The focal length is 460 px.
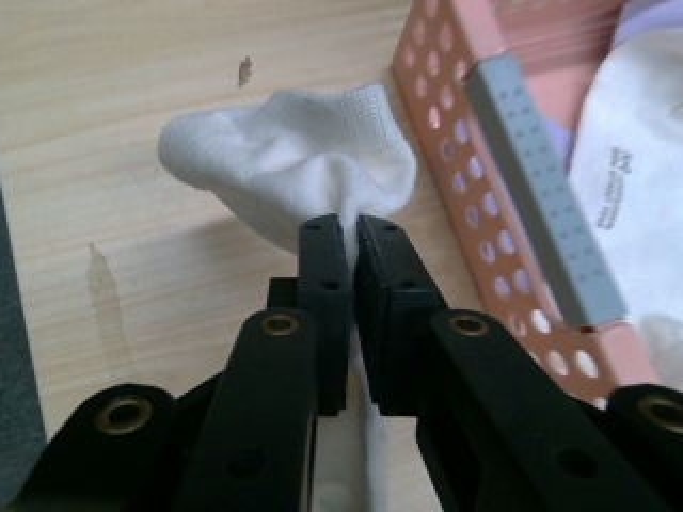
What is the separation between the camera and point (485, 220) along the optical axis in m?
0.180

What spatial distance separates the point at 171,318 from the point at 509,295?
133 millimetres

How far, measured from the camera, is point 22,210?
183 mm

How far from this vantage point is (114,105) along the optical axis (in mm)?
200

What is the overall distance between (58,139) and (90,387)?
0.347 ft

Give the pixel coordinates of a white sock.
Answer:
[291, 161]

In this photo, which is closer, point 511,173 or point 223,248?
point 511,173

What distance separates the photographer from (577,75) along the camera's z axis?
0.238 meters

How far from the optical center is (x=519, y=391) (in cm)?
6.3

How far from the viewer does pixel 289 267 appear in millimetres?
196

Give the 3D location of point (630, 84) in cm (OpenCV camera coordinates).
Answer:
(13.6, -8.1, 22.5)

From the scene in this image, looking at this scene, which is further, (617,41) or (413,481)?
(617,41)

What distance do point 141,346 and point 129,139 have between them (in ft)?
0.295

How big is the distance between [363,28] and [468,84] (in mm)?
113

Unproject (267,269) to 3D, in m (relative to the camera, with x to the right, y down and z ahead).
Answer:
(-0.031, 0.006, 0.194)

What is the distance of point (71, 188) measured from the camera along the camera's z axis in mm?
188

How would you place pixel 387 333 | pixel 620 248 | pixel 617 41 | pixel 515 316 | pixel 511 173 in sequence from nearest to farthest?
1. pixel 387 333
2. pixel 511 173
3. pixel 515 316
4. pixel 620 248
5. pixel 617 41

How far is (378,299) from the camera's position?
8.6 centimetres
